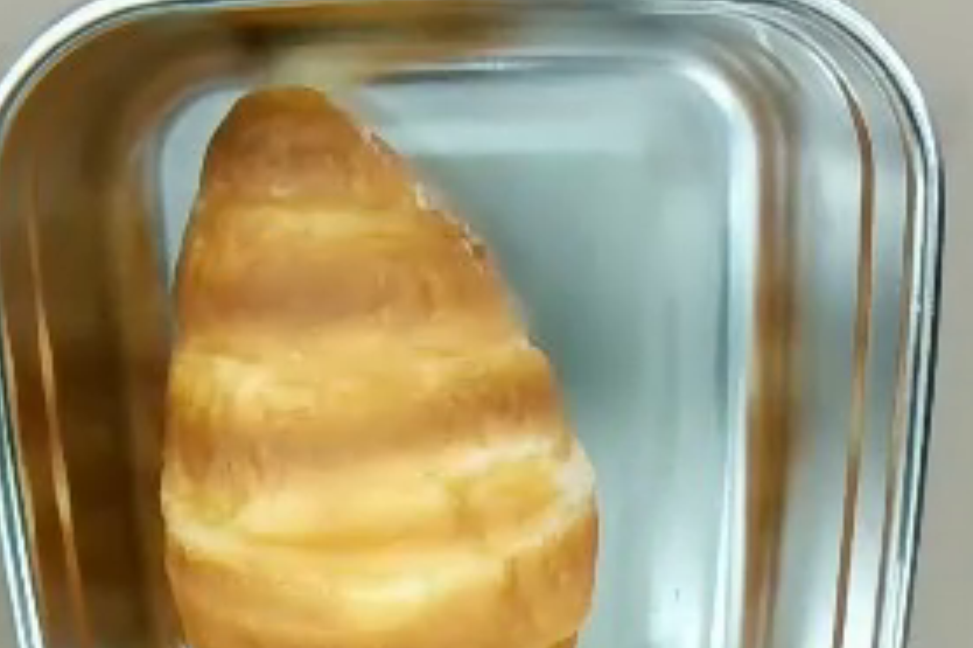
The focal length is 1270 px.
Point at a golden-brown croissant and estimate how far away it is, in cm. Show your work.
Position in the image: (376, 495)
Endpoints: (159, 507), (596, 507)
Size in the image = 596 - 159 = 437 px
Physical size ≈ 6.6 cm
Distance = focal length * physical size / size in the image = 1270 * 6.6 / 437 = 19.2 cm
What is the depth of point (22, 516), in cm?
16.5
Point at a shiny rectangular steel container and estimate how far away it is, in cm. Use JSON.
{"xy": [701, 267], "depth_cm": 21.3}
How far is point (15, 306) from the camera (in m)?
0.163
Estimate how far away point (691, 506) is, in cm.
22.7
